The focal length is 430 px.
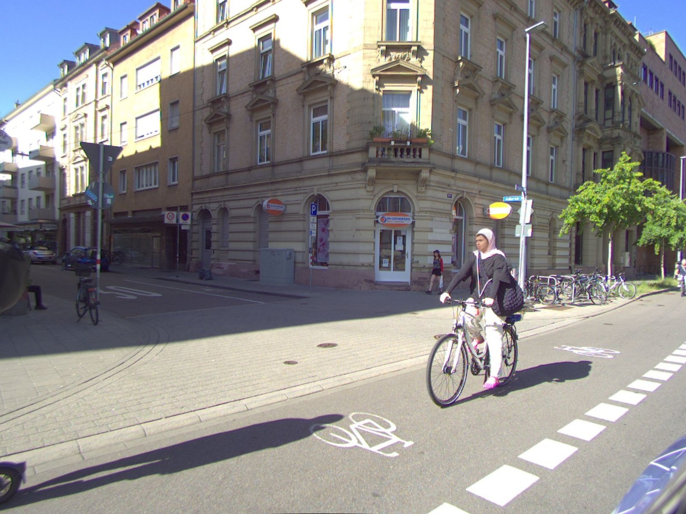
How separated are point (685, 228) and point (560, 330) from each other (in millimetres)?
23339

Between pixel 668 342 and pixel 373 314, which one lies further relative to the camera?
pixel 373 314

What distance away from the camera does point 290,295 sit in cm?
1523

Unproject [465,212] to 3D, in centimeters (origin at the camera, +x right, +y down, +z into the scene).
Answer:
(525, -184, 1866)

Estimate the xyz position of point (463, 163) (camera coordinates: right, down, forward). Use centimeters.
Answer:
(493, -371, 1769)

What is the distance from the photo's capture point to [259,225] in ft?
67.0

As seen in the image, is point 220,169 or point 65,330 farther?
point 220,169

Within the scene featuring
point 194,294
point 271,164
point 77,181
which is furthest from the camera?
point 77,181

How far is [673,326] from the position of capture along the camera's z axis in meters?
9.80

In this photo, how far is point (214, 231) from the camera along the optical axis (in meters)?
22.3

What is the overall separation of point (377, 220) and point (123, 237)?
68.6ft

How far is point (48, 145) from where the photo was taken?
3722 cm

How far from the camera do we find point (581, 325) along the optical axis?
9.95 metres

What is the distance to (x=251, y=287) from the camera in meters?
17.2

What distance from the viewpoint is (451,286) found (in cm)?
484

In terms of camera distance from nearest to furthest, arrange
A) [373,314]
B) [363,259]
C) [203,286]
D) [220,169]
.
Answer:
[373,314]
[363,259]
[203,286]
[220,169]

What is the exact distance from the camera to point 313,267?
1807 cm

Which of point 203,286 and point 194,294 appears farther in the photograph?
point 203,286

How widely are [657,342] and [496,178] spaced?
41.1ft

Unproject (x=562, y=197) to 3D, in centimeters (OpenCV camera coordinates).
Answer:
(1195, -314, 2387)

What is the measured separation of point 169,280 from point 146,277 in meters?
2.44

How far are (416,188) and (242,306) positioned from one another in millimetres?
8178

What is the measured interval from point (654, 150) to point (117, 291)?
39.4 m
